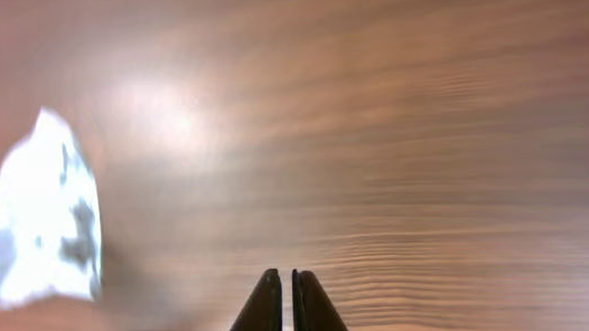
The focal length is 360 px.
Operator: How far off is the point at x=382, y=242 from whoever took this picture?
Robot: It's about 38.7 cm away.
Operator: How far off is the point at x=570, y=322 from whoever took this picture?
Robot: It's about 34.8 cm away.
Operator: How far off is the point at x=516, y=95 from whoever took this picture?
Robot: It's about 33.2 cm away.
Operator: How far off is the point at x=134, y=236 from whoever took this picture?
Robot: It's about 47.5 cm away.
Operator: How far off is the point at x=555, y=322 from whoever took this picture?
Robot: It's about 35.1 cm away.
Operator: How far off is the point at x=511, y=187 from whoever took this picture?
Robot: It's about 34.5 cm away.
